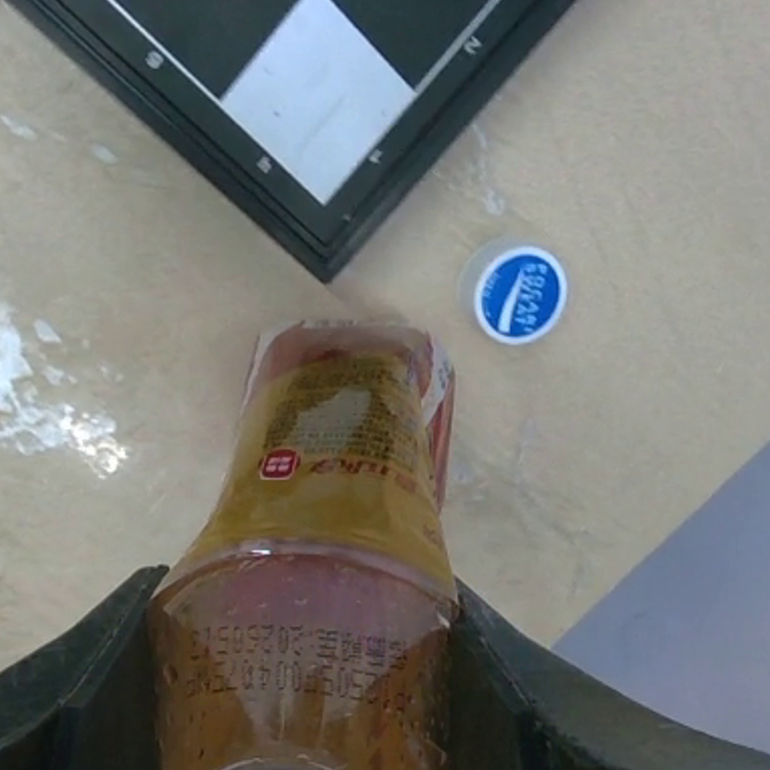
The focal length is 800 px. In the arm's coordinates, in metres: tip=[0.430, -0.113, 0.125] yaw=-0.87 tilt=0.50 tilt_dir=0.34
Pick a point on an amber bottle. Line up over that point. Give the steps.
Amber bottle: at (331, 599)
Going straight down, the gripper lands at: (300, 587)
Error right in the image ~ -0.001 m
Error up in the image ~ 0.015 m
Image right, in the arm's axes = (cos(yaw), sin(yaw)) = (cos(-0.87), sin(-0.87)) = (0.645, -0.764)
Image up, in the arm's axes = (-sin(yaw), cos(yaw)) = (0.764, 0.645)
Move = error right * image right + error up * image up = -0.001 * (0.645, -0.764) + 0.015 * (0.764, 0.645) = (0.011, 0.010) m
New position = tip + move = (0.430, -0.113) + (0.011, 0.010) = (0.441, -0.103) m
Length of the move = sqrt(0.011**2 + 0.010**2) = 0.015 m
Lined up already (within 0.02 m)? 0.015 < 0.02, so yes
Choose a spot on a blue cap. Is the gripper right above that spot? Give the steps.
Blue cap: at (523, 293)
Going straight down, the gripper lands at: (300, 587)
Error right in the image ~ 0.084 m
Error up in the image ~ 0.035 m
Image right, in the arm's axes = (cos(yaw), sin(yaw)) = (cos(-0.87), sin(-0.87)) = (0.645, -0.764)
Image up, in the arm's axes = (-sin(yaw), cos(yaw)) = (0.764, 0.645)
Move = error right * image right + error up * image up = 0.084 * (0.645, -0.764) + 0.035 * (0.764, 0.645) = (0.081, -0.042) m
New position = tip + move = (0.430, -0.113) + (0.081, -0.042) = (0.511, -0.155) m
Length of the move = sqrt(0.081**2 + (-0.042)**2) = 0.091 m
Lined up (within 0.02 m)? 0.091 >= 0.02, so no
